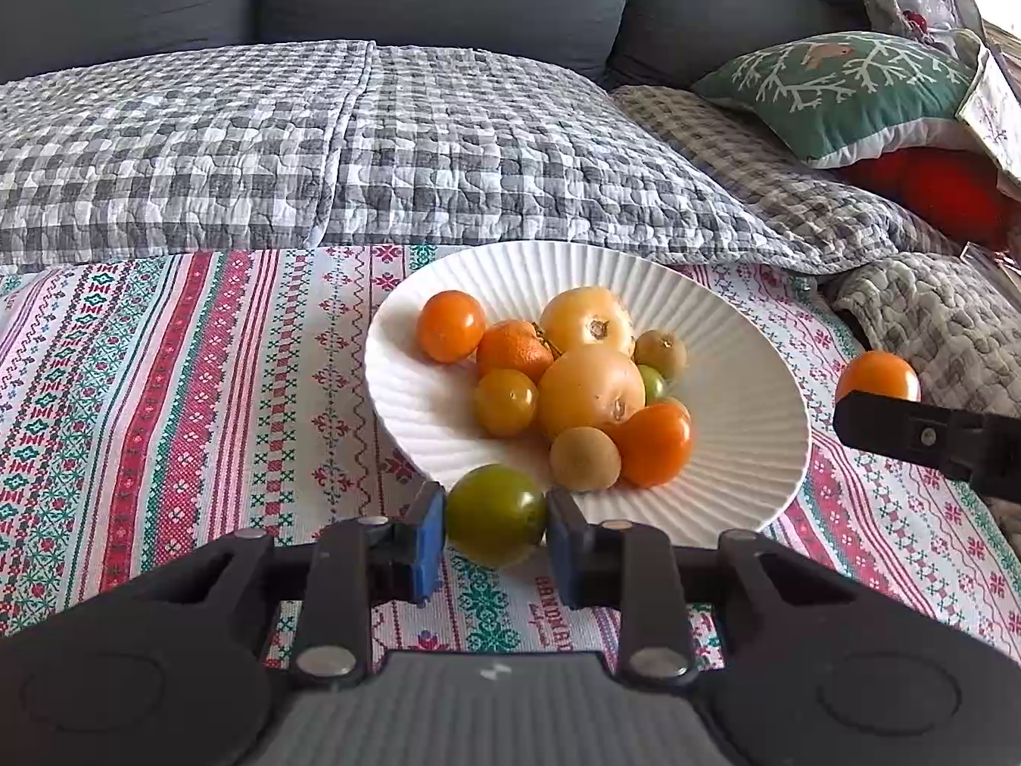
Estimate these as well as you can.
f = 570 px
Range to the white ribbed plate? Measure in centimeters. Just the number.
23.5
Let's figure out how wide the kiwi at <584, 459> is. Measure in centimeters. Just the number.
2.8
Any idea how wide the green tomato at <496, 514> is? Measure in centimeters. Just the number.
2.7
